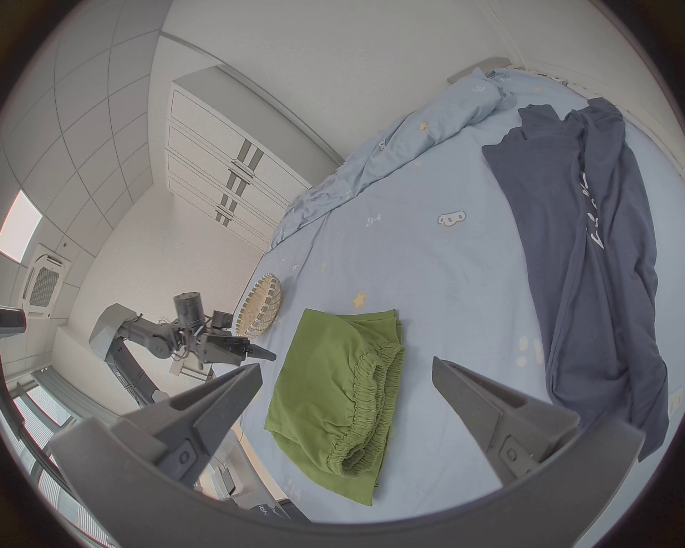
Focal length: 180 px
| depth of the spot at pixel [228, 316] | 31.9 centimeters |
| closest between the spot at pixel [207, 215] and the spot at pixel [478, 128] | the spot at pixel [478, 128] |
| camera-to-spot at pixel [186, 278] distance | 258.3 centimeters |
| closer to camera (the spot at pixel [382, 345] vs the spot at pixel [313, 169]) | the spot at pixel [382, 345] |
| the spot at pixel [244, 306] z distance from camera | 74.8 centimeters |
